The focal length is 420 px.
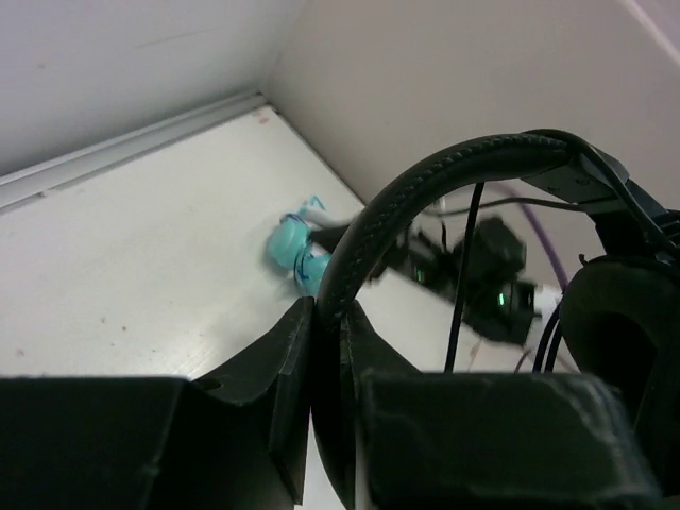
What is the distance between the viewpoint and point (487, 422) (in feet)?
0.11

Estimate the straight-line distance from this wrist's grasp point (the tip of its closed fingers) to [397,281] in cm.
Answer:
72.7

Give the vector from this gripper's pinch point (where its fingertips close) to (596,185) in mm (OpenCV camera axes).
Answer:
(103, -45, 7)

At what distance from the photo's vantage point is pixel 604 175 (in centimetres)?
15.3

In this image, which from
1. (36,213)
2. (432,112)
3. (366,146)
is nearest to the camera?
(36,213)

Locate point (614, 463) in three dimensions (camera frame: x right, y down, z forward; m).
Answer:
(0.020, 0.015, 0.031)

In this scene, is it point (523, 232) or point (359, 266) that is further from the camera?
point (523, 232)

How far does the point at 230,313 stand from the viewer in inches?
24.61

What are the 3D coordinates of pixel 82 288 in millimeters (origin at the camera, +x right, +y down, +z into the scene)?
(-335, 36, 529)

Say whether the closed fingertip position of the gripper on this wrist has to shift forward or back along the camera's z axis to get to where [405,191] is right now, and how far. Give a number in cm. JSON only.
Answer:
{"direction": "back", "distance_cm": 2.2}

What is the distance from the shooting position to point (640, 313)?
0.16 metres

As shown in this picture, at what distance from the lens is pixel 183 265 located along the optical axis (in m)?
0.62

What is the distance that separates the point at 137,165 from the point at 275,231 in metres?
0.24

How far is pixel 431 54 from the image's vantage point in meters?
0.75

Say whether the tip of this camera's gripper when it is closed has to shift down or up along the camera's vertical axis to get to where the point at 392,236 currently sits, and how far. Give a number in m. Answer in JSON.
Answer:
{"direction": "up", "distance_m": 0.024}

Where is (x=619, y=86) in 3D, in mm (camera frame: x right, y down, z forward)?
(432, -271, 640)

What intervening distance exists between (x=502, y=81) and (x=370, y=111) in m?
0.27

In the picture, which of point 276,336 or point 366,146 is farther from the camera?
point 366,146

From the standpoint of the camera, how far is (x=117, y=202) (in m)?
0.61

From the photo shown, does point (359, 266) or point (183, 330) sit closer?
point (359, 266)

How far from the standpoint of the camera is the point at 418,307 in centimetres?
86.1

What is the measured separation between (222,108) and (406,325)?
575 millimetres

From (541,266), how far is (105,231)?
0.80 metres

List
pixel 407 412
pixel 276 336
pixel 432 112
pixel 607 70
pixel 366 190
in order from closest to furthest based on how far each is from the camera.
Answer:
pixel 407 412, pixel 276 336, pixel 607 70, pixel 432 112, pixel 366 190

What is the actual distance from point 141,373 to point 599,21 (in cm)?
81.3

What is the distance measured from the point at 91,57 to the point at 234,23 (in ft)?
0.87

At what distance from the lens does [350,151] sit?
0.95 metres
